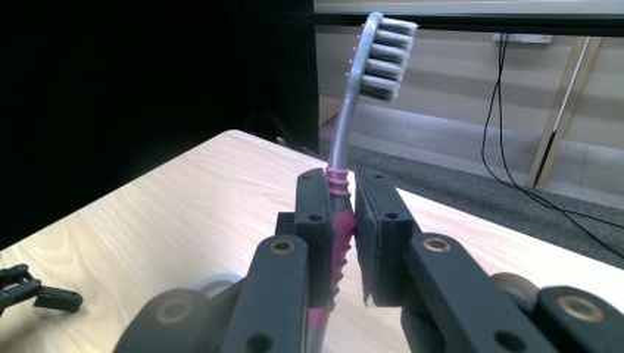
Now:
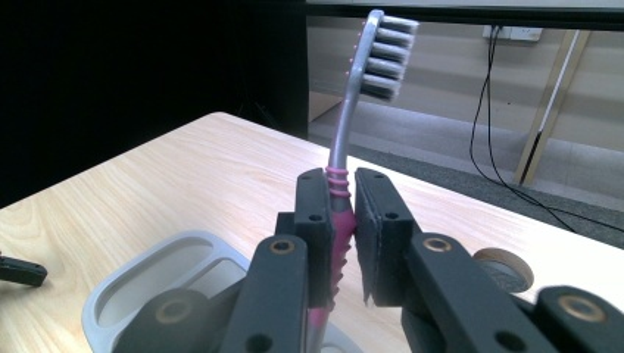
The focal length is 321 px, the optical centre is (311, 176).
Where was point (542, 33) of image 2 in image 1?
[553, 36]
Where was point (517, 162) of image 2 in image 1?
[530, 163]
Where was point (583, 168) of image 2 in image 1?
[599, 169]
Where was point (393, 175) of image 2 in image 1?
[406, 196]
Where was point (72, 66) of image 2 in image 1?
[91, 85]
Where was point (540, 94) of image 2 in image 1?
[553, 96]
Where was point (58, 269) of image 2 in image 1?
[91, 295]
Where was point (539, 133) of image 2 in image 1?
[553, 133]
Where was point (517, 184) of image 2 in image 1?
[530, 186]
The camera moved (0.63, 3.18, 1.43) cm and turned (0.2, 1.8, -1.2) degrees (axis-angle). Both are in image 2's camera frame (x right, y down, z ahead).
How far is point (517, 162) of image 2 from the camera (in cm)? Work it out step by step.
Match in image 1: (530, 163)
Lens distortion: small
Corrected for the turn = (530, 163) rotated by (-0.2, -1.8, 1.2) degrees = (516, 169)
Parallax in y = 169 - 162 = 7 px, too small to triangulate
Estimated depth: about 136.4 cm
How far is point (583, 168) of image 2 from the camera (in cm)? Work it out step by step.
Match in image 1: (599, 169)
Lens distortion: small
Corrected for the turn = (599, 169) rotated by (-0.2, -1.8, 1.2) degrees = (581, 176)
Parallax in y = 176 - 168 = 8 px, too small to triangulate
Estimated depth: about 128.0 cm
